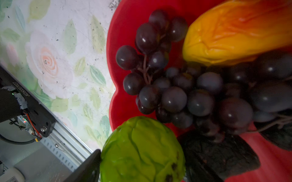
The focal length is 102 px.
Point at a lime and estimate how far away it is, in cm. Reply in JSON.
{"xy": [142, 150], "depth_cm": 6.7}
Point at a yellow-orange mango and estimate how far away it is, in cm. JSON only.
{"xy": [229, 34], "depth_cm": 6.4}
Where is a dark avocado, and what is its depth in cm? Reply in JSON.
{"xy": [217, 157], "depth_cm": 8.9}
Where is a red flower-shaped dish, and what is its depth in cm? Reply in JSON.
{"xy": [124, 28], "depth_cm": 8.4}
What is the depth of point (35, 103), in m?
0.230
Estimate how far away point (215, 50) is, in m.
0.070
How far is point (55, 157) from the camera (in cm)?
28.6
